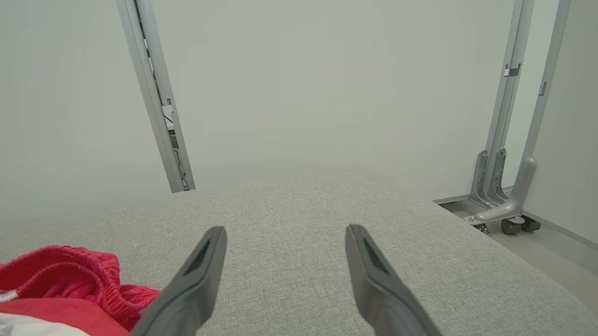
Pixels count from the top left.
Depth check: which is nearer the camera, the point at (441, 124) or the point at (55, 199)?
A) the point at (441, 124)
B) the point at (55, 199)
B) the point at (55, 199)
The point at (394, 185) vs the point at (50, 44): is the first one nearer the camera?
A) No
B) Yes
B) Yes
How far into the scene is the point at (110, 8), counting from the camera?
A) 183 centimetres
B) 36 centimetres
C) 106 centimetres
D) 62 centimetres
D) 62 centimetres
Give an estimate of the distance between the point at (394, 185) and the point at (50, 44).
A) 76 centimetres
B) 765 centimetres
C) 355 centimetres
D) 165 centimetres
A) 76 centimetres
Depth of the point at (474, 99) from the viewer?
A) 404 centimetres
B) 97 centimetres
C) 197 centimetres
B) 97 centimetres
how far is it the point at (55, 199) to the point at (591, 261)
A) 148 centimetres
B) 291 centimetres
A) 148 centimetres
What is the depth value of the point at (591, 261)?
A) 183 centimetres
B) 85 centimetres
B) 85 centimetres
